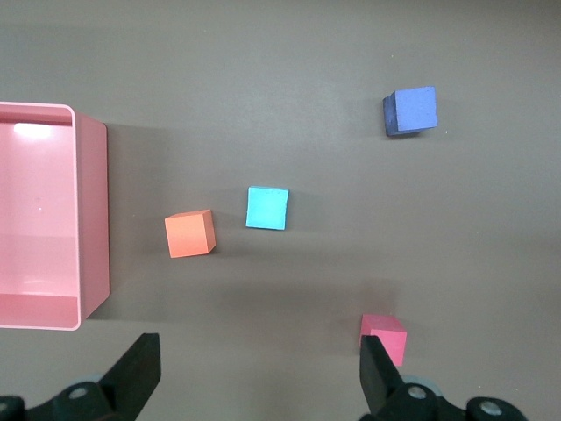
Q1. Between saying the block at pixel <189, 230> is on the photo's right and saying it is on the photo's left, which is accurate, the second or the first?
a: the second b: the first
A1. a

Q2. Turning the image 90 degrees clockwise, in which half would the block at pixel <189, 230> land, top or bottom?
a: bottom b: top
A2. b

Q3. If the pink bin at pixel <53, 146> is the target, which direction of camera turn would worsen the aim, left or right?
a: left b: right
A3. b

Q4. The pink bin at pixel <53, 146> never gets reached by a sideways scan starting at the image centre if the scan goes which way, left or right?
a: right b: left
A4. a

